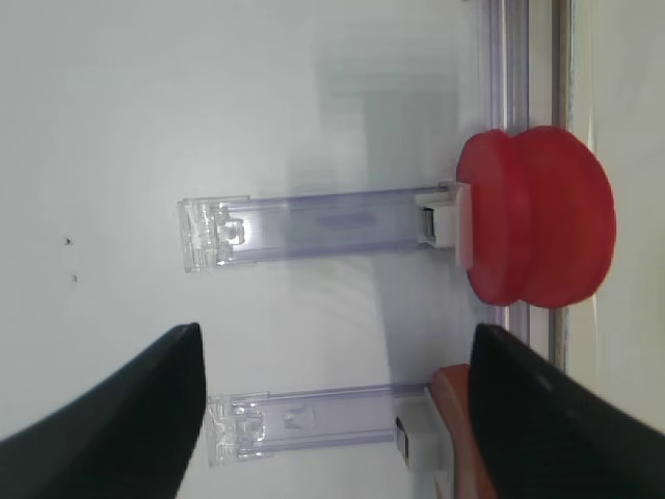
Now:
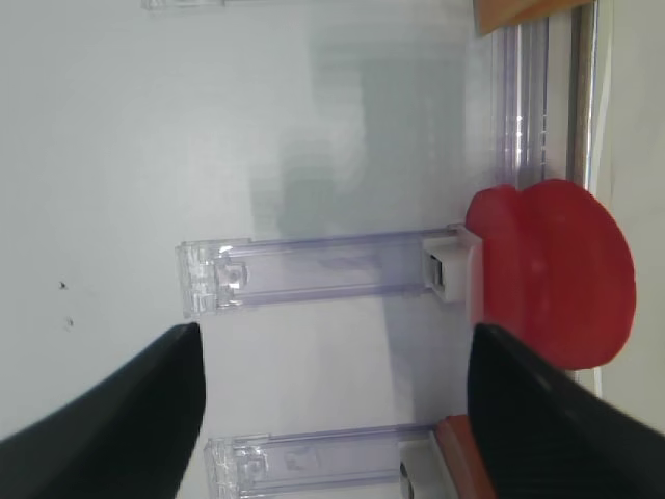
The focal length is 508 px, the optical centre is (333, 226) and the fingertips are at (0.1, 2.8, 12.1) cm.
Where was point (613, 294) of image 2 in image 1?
[595, 225]
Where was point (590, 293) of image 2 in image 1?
[573, 226]
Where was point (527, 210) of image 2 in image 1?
[515, 155]
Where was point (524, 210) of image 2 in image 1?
[512, 155]
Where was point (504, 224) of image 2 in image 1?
[492, 167]
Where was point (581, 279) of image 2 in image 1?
[564, 214]
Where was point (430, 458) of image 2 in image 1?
[425, 414]
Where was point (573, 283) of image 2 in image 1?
[557, 218]
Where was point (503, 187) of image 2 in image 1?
[492, 132]
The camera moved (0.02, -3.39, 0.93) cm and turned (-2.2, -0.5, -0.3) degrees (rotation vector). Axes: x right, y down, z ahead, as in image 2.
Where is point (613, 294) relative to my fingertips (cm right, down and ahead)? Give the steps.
In image 1: (595, 225)
Lens distortion: small
With the camera's turn undone = (595, 225) rotated by (2.2, 0.5, 0.3) degrees = (601, 207)
Parallax in y = 207 - 294 = -87 px
Pixels from centre = 207 - 226 = -19 px
Depth = (focal length × move down - pixels from centre × move ahead) / parallax = (508 × (-3.39) - (-19) × 0.93) / (-87) = (-1722.12 - (-17.67)) / (-87) = -1704.45 / (-87) = 19.6 cm
Right of the camera = (x - centre x) × depth / focal length = (613 - 333) × 19.6 / 508 = 10.8 cm
Down from the camera = (y - centre y) × depth / focal length = (294 - 226) × 19.6 / 508 = 2.6 cm
From the fingertips = (right, down, depth) - fingertips = (10.8, 2.6, 19.6) - (0.1, 2.8, 12.1) = (10.7, -0.2, 7.5) cm
Between the fingers? no
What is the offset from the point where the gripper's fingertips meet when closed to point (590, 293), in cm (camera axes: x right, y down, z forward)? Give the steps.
In image 1: (573, 226)
Lens distortion: small
With the camera's turn undone = (573, 226) rotated by (2.2, 0.5, 0.3) degrees = (579, 208)
Parallax in y = 208 - 293 = -85 px
Pixels from centre = 208 - 226 = -18 px
Depth = (focal length × move down - pixels from centre × move ahead) / parallax = (508 × (-3.39) - (-18) × 0.93) / (-85) = (-1722.12 - (-16.74)) / (-85) = -1705.38 / (-85) = 20.1 cm
Right of the camera = (x - centre x) × depth / focal length = (590 - 333) × 20.1 / 508 = 10.2 cm
Down from the camera = (y - centre y) × depth / focal length = (293 - 226) × 20.1 / 508 = 2.7 cm
From the fingertips = (right, down, depth) - fingertips = (10.2, 2.7, 20.1) - (0.1, 2.8, 12.1) = (10.1, -0.1, 8.0) cm
Between the fingers? no
